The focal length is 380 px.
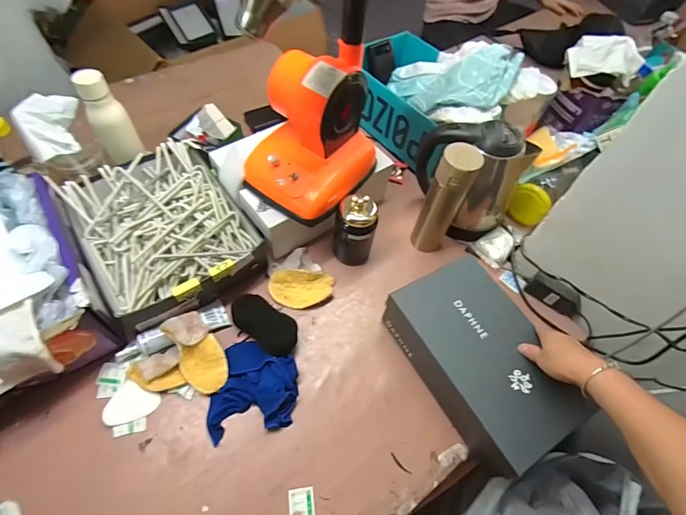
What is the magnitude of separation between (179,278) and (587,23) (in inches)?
53.95

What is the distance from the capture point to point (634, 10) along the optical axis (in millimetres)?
1428

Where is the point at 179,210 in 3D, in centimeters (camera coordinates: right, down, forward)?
(-31.0, -8.9, 71.1)

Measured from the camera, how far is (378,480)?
55.8cm

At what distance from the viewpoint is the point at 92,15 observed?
1.909m

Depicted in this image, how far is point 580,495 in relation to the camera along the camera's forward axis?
0.689 meters

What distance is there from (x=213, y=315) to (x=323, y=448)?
286mm

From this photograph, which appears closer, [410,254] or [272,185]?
[272,185]

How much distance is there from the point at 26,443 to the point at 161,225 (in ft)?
1.255

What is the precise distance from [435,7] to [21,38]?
4.936 ft

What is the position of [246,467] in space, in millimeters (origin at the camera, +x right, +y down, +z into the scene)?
(-142, 309, 554)

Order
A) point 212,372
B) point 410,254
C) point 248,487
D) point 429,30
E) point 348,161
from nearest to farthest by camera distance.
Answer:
point 248,487 < point 212,372 < point 348,161 < point 410,254 < point 429,30

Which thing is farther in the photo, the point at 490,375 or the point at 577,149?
the point at 577,149

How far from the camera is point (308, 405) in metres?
0.605

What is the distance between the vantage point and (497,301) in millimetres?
612

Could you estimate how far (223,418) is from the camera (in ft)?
1.937

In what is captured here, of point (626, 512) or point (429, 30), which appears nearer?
point (626, 512)

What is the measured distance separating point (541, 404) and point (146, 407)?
59.3 centimetres

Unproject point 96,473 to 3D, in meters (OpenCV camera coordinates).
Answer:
(-0.357, 0.313, 0.545)

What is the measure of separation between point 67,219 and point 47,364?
0.272 metres

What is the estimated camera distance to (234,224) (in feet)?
2.342

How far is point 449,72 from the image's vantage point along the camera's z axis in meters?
0.784

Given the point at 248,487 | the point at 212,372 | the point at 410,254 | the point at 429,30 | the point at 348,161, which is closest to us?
the point at 248,487
